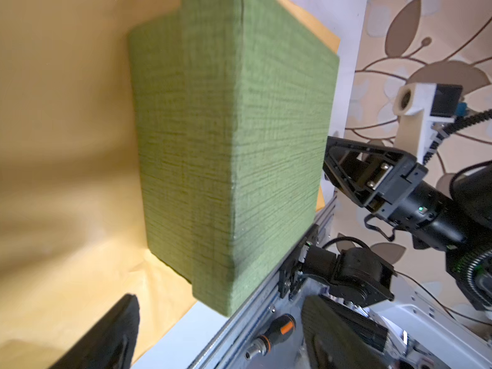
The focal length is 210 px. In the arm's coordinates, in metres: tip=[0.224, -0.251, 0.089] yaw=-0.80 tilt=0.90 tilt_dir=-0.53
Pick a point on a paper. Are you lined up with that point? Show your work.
Paper: at (19, 163)
Spot straight below the gripper: (133, 251)
Gap right in the picture ≈ -0.045 m
Gap up in the picture ≈ 0.061 m
Picture right, in the arm's axes = (cos(yaw), sin(yaw)) = (cos(-0.80), sin(-0.80)) = (0.697, -0.717)
Picture up, in the arm's axes = (-sin(yaw), cos(yaw)) = (0.717, 0.697)
Move = gap right × picture right + gap up × picture up = -0.045 × (0.697, -0.717) + 0.061 × (0.717, 0.697) = (0.012, 0.075) m
New position = tip + move = (0.224, -0.251) + (0.012, 0.075) = (0.236, -0.176) m
Distance to move = √(0.012² + 0.075²) = 0.076 m
Lined up (within 0.02 m)? 0.076 ≥ 0.02, so no
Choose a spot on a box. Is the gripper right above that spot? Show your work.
Box: at (231, 146)
Spot straight below the gripper: (133, 251)
Gap right in the picture ≈ 0.005 m
Gap up in the picture ≈ 0.068 m
Picture right, in the arm's axes = (cos(yaw), sin(yaw)) = (cos(-0.80), sin(-0.80)) = (0.697, -0.717)
Picture up, in the arm's axes = (-sin(yaw), cos(yaw)) = (0.717, 0.697)
Move = gap right × picture right + gap up × picture up = 0.005 × (0.697, -0.717) + 0.068 × (0.717, 0.697) = (0.052, 0.044) m
New position = tip + move = (0.224, -0.251) + (0.052, 0.044) = (0.276, -0.207) m
Distance to move = √(0.052² + 0.044²) = 0.068 m
Lined up (within 0.02 m)? 0.068 ≥ 0.02, so no
